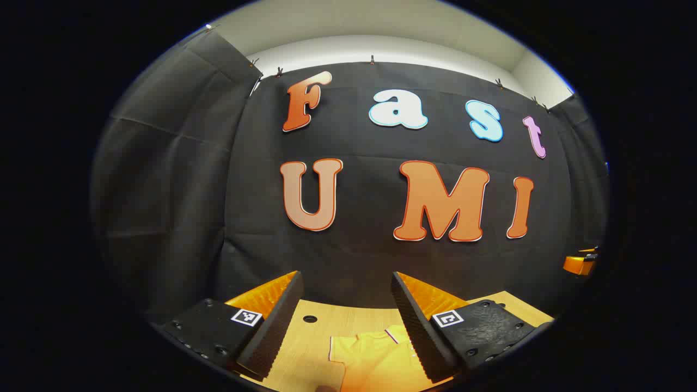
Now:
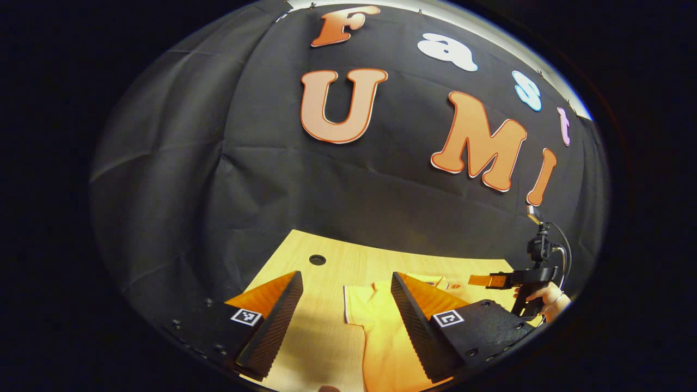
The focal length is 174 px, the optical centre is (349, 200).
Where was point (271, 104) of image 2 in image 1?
[259, 197]
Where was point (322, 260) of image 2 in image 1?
[314, 319]
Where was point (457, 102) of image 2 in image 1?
[408, 173]
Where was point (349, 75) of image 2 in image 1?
[314, 167]
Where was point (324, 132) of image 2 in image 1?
[304, 221]
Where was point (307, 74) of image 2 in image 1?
[283, 165]
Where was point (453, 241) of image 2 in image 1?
hidden
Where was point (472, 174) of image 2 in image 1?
[437, 236]
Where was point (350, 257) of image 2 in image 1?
[339, 316]
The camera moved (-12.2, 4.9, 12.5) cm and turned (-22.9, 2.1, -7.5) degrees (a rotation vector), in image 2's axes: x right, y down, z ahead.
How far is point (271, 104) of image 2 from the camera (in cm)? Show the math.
In image 1: (259, 197)
Lens distortion: too large to triangulate
Depth by eye ≈ 47.0 cm
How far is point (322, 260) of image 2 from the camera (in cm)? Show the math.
In image 1: (314, 319)
Lens distortion: too large to triangulate
Depth by eye ≈ 55.0 cm
